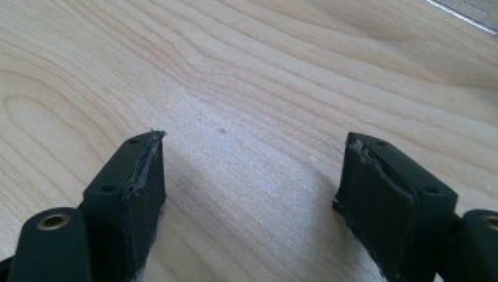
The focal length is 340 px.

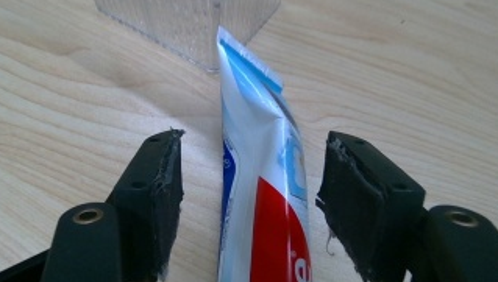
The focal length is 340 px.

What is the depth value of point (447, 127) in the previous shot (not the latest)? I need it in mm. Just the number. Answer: 126
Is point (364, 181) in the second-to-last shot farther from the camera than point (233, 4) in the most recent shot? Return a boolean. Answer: false
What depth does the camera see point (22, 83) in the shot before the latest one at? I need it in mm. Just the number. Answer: 124
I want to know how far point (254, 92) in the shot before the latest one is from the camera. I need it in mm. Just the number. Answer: 128
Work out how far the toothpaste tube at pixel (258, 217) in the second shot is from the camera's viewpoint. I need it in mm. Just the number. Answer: 126
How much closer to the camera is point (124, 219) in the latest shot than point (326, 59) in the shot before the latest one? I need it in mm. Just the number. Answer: 66
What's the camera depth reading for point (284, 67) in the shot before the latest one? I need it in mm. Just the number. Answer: 135
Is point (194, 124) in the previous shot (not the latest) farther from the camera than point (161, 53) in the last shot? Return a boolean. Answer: false
